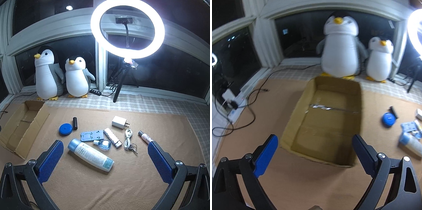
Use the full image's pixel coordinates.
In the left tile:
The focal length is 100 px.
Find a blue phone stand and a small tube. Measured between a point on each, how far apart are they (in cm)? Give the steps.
Blue phone stand: at (92, 136), depth ≈ 33.0 cm
Small tube: at (145, 137), depth ≈ 31.2 cm
Gap in the image plane ≈ 18.1 cm
Depth gap = 33.0 − 31.2 = 1.8 cm
Distance = √(gap in the image plane² + depth gap²) = √(18.1² + 1.8²) = 18.2 cm
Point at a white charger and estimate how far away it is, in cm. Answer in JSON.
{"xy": [119, 122], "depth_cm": 35.6}
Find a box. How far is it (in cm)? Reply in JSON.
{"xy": [35, 127], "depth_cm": 30.9}
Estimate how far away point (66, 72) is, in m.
0.437
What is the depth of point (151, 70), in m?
0.491
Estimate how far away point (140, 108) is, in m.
0.455
